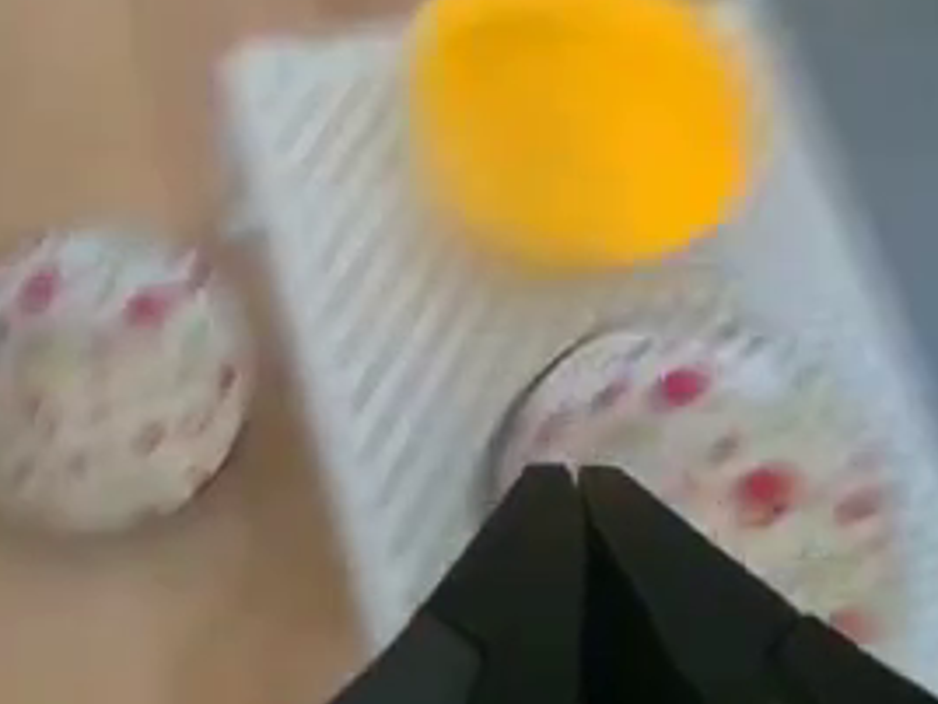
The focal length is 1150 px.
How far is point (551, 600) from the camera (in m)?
0.077
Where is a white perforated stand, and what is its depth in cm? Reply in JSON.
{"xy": [421, 327], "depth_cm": 40.1}
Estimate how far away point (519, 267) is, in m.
0.416
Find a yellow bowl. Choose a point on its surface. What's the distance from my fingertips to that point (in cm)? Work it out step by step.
Where the fingertips would meet: pixel (573, 556), depth ≈ 10.9 cm
Yellow bowl: pixel (579, 82), depth ≈ 42.1 cm
Ahead = object depth - fingertip depth = 42.1 - 10.9 = 31.2 cm
Right of the fingertips ≈ 3.2 cm
Down from the fingertips ≈ -12.1 cm
Distance = √(ahead² + right² + down²) = √(31.2² + 3.2² + (-12.1)²) = 33.6 cm
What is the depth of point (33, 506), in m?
0.468
